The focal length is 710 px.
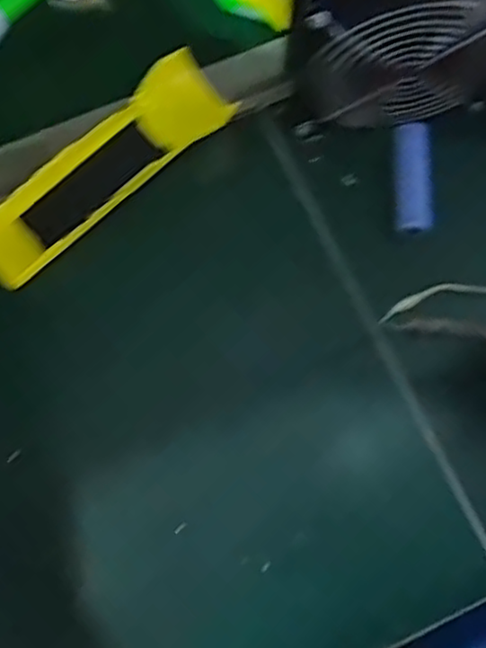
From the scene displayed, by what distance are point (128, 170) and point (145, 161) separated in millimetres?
12

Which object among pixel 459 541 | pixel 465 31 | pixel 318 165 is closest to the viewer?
pixel 465 31

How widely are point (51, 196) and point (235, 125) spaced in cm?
11.5

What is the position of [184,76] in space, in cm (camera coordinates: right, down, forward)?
(-3.4, -14.5, 40.9)

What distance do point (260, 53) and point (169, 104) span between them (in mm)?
69

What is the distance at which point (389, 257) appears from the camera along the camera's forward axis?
1.416 feet

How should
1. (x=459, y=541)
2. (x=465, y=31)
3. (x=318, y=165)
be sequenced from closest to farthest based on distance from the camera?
1. (x=465, y=31)
2. (x=459, y=541)
3. (x=318, y=165)

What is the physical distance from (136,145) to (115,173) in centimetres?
2.0

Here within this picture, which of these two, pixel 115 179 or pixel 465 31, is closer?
pixel 465 31

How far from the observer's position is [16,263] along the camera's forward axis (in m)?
0.395

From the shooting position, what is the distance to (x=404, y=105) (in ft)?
1.311

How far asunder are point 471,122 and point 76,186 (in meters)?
0.239

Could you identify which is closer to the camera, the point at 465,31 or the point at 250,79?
the point at 465,31

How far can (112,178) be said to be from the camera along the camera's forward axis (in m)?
0.407

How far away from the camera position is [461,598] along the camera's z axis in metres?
0.374

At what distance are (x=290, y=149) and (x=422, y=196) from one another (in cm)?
8.2

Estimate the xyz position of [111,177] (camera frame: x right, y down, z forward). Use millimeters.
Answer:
(-76, -84, 407)

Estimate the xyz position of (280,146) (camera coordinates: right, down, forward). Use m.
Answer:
(0.022, -0.105, 0.415)

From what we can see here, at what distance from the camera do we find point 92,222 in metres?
0.394

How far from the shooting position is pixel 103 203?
1.294ft

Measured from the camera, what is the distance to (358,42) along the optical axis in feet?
1.089

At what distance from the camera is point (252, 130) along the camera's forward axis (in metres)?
0.413
